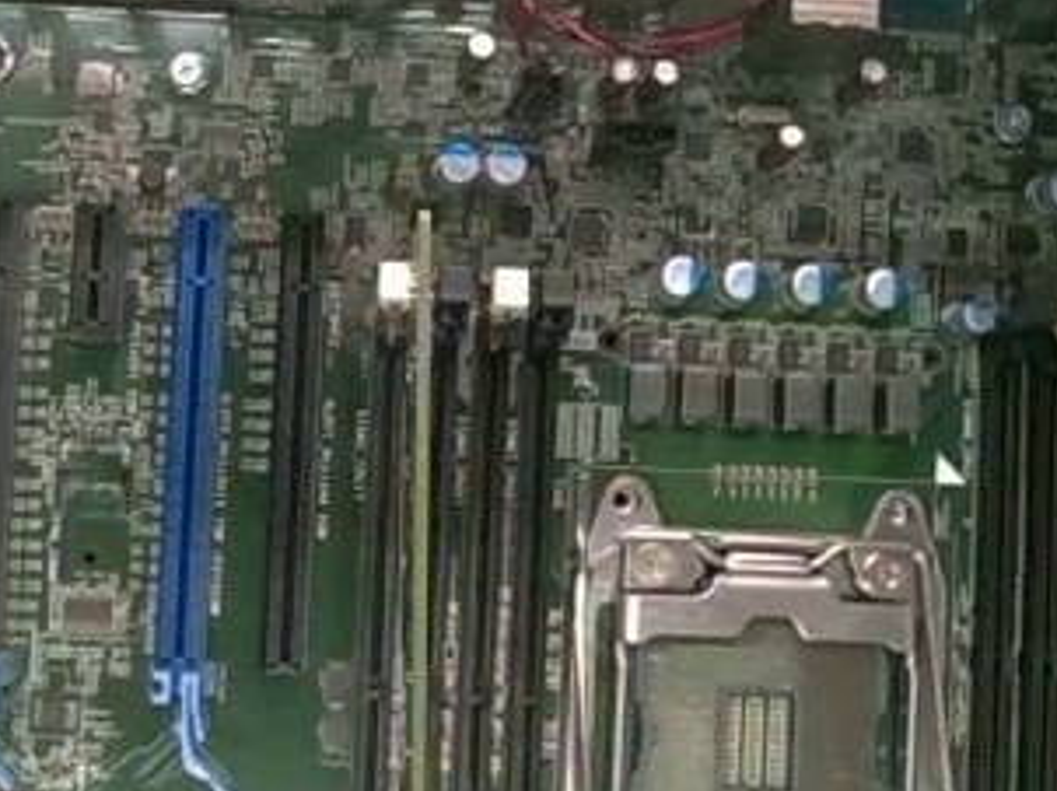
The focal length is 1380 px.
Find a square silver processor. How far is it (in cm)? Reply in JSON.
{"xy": [757, 789], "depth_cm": 27.7}
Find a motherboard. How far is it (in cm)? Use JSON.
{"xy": [229, 474], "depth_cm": 28.0}
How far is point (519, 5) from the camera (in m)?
0.276
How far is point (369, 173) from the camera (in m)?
0.284
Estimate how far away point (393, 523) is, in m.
0.280
